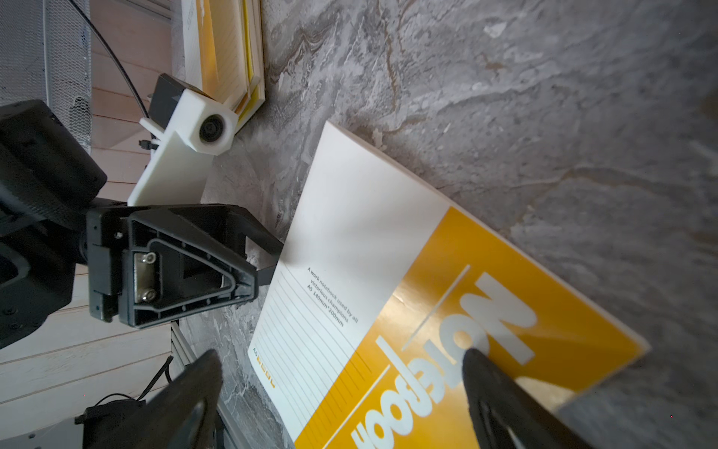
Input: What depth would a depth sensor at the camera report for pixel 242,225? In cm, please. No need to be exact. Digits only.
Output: 20
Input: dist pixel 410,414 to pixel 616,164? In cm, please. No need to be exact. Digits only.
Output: 12
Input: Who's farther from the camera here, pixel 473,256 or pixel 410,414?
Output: pixel 410,414
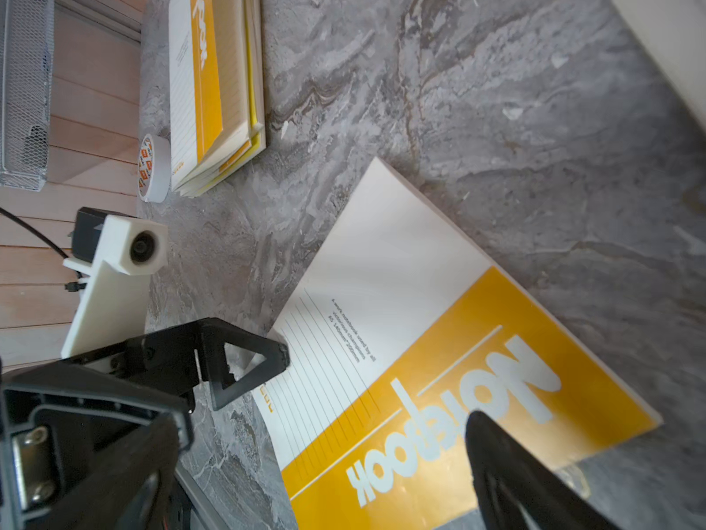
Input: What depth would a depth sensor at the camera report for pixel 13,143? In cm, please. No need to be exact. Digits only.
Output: 42
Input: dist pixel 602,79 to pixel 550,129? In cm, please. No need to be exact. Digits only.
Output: 2
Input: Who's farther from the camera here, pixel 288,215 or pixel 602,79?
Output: pixel 288,215
